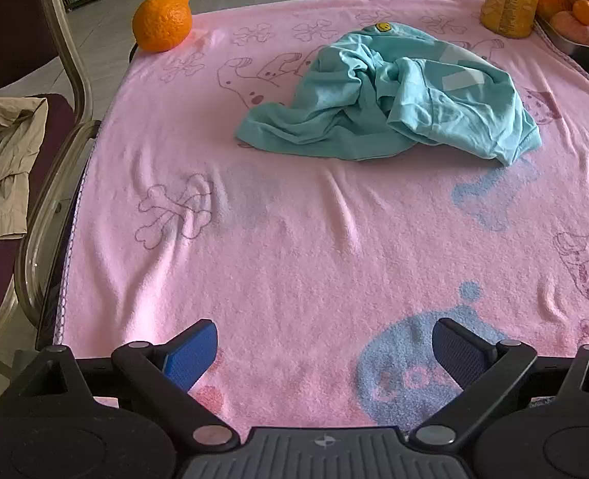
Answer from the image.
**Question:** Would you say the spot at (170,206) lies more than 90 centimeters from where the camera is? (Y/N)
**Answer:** N

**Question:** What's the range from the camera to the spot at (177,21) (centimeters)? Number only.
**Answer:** 50.4

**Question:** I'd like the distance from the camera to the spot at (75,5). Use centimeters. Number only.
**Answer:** 185.2

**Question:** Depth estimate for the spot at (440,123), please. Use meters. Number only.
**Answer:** 0.316

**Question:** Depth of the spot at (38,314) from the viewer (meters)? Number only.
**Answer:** 0.355

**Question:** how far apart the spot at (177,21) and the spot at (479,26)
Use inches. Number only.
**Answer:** 18.7

